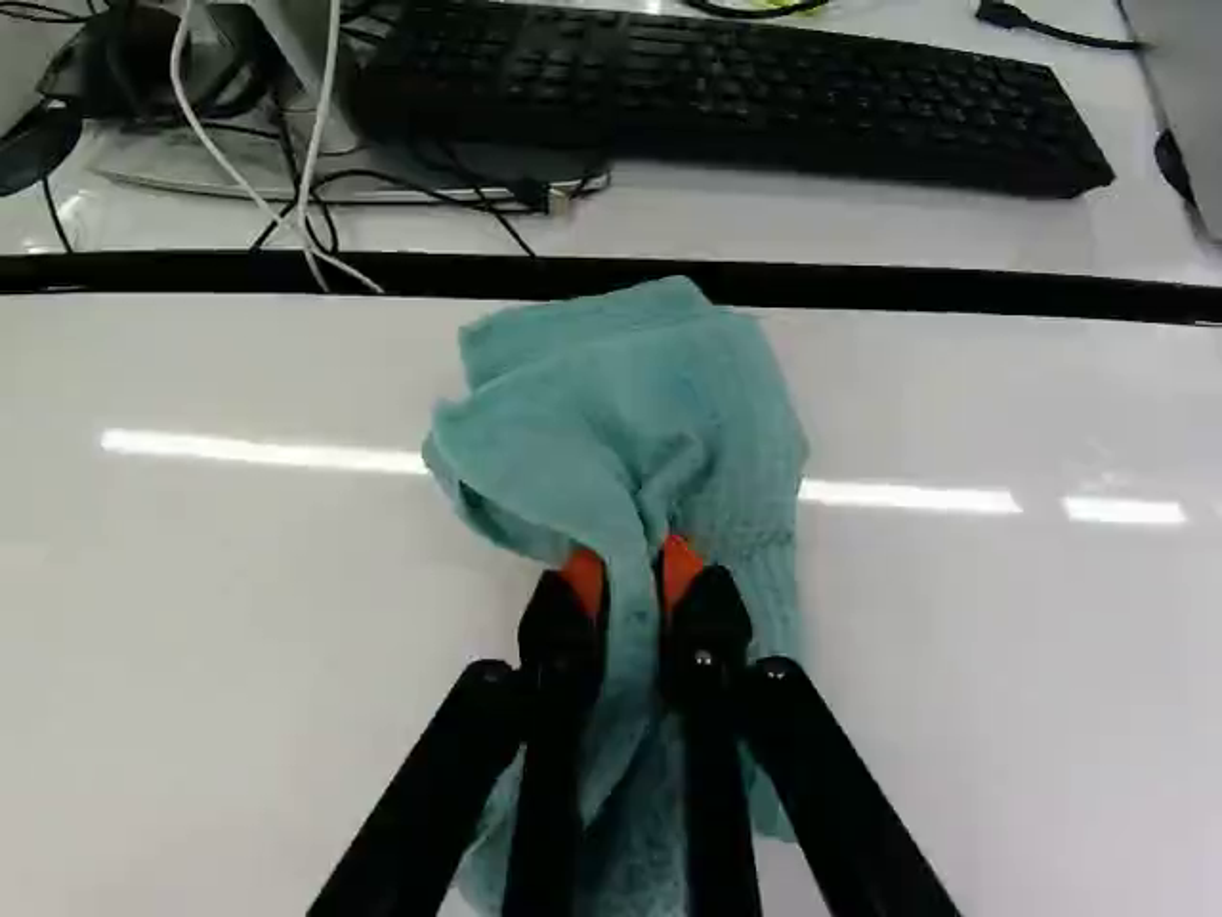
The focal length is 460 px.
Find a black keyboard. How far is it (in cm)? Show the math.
Location: (728, 92)
Endpoints: (364, 65), (1087, 126)
Apparent size = sqrt((1087 - 364)^2 + (126 - 65)^2) = 726 px
True size ≈ 43.5 cm
Distance = focal length * true size / apparent size = 460 * 43.5 / 726 = 27.6 cm
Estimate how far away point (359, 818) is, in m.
0.177
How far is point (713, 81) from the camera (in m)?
0.266
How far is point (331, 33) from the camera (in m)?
0.205
